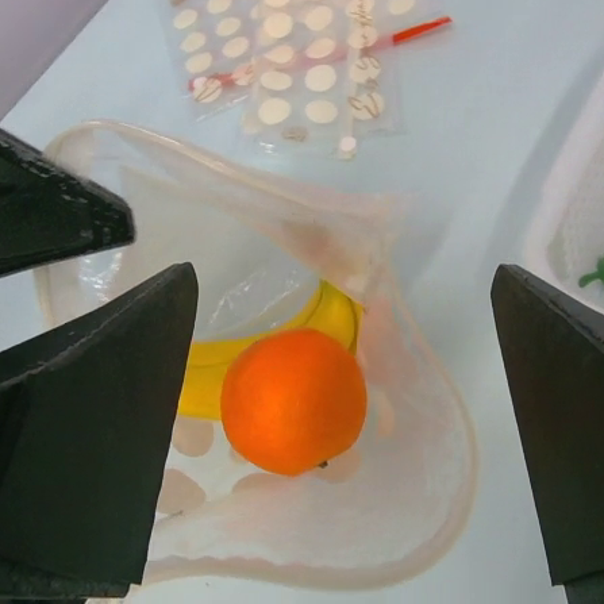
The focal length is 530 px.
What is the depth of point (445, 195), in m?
0.427
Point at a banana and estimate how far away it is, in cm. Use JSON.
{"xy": [330, 312], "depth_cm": 37.9}
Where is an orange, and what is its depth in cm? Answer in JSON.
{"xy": [295, 395], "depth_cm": 25.3}
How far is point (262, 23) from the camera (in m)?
0.545
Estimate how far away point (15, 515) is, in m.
0.072
